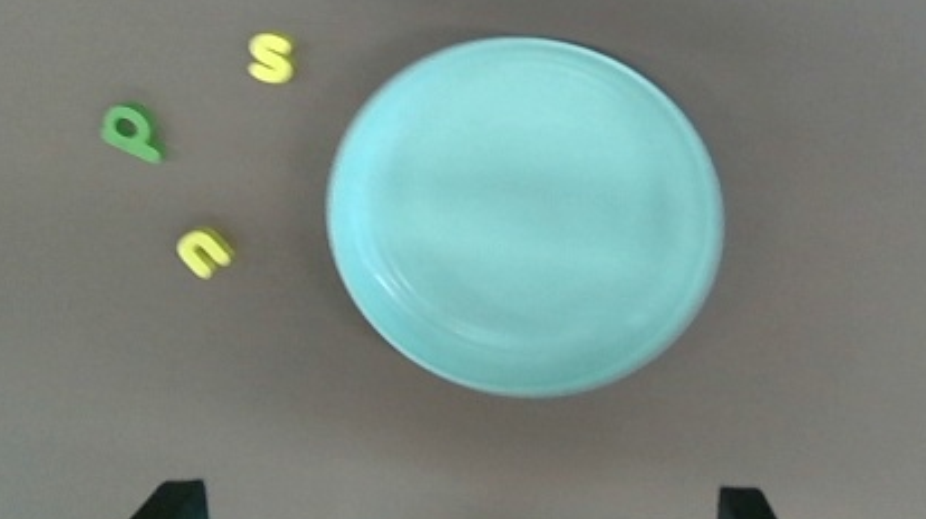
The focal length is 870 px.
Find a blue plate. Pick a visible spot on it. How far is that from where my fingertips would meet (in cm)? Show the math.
Where the fingertips would meet: at (471, 508), depth ≈ 16.4 cm
Blue plate: at (526, 200), depth ≈ 45.5 cm
Forward = object depth − fingertip depth = 45.5 − 16.4 = 29.1 cm
Right of the fingertips ≈ 1.0 cm
Down from the fingertips ≈ -5.6 cm
Distance = √(forward² + right² + down²) = √(29.1² + 1.0² + (-5.6)²) = 29.7 cm
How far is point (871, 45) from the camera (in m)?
0.421
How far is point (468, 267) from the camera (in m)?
0.471
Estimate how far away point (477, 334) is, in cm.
48.1
